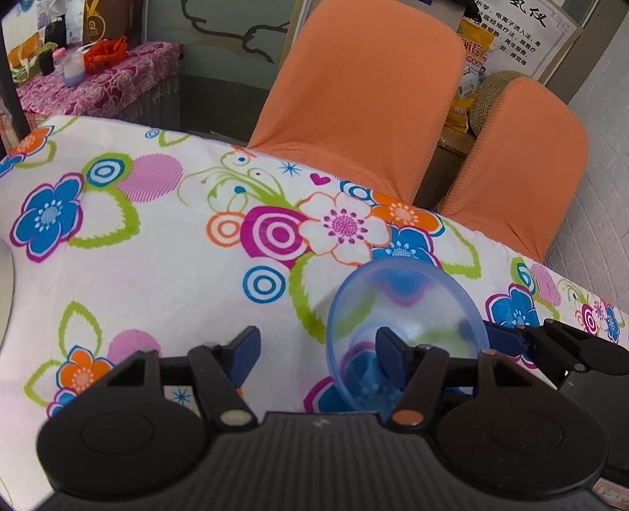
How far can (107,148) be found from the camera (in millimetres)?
205

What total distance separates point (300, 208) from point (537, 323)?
25.7 centimetres

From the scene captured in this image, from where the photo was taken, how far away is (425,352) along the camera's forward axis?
105 millimetres

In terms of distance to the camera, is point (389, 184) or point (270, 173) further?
point (389, 184)

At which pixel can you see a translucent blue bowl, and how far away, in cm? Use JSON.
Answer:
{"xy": [409, 307], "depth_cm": 18.9}

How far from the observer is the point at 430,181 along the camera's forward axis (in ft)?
2.972

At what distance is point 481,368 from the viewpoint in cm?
8.0

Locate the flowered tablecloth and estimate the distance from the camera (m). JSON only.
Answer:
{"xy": [165, 267], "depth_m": 0.170}

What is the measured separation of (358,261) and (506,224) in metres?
0.719

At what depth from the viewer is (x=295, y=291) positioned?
0.188 metres

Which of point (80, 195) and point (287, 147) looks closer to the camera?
point (80, 195)

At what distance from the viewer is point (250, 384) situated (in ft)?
0.492

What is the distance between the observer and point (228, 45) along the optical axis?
935mm

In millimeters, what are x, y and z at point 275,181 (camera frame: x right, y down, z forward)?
(-41, -67, 236)

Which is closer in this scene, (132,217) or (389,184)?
(132,217)

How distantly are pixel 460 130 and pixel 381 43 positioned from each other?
22.60 inches

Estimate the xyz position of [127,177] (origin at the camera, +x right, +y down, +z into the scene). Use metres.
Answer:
(-0.164, -0.070, 0.197)

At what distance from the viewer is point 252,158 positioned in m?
0.244

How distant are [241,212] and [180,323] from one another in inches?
3.67
